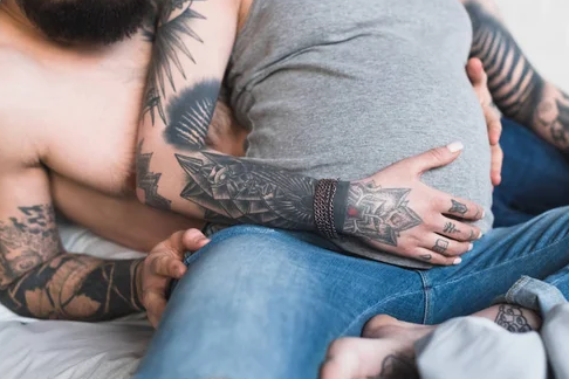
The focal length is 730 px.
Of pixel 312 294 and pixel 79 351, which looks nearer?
pixel 312 294

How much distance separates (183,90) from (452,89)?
1.50 feet

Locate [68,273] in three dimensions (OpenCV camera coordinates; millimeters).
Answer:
(-394, 153, 1356)

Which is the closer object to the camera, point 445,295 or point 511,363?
point 511,363

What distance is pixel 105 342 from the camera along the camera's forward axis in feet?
4.10

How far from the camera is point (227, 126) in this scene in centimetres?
143

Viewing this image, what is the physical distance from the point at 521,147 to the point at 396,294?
66 cm

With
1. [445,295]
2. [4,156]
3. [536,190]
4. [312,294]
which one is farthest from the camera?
[536,190]

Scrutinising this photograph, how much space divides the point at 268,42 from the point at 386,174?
0.37 m

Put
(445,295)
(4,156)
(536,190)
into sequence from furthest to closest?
(536,190), (4,156), (445,295)

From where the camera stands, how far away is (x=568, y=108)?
1.55 meters

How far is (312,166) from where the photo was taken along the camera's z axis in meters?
1.15

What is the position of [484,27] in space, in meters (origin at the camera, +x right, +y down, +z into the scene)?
(0.43, -0.35, 1.55)

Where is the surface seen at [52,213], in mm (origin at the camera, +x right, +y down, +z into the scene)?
(-432, 45, 1380)

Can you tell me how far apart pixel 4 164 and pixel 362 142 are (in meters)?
0.62

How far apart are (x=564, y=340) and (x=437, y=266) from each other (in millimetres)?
371

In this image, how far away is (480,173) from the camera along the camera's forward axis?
119 cm

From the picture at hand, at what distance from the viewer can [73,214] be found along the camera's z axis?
1477mm

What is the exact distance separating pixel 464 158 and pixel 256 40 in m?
0.43

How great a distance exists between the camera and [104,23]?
1.33 m

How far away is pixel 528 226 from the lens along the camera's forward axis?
118 centimetres

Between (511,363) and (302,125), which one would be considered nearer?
(511,363)

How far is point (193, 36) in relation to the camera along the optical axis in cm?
127
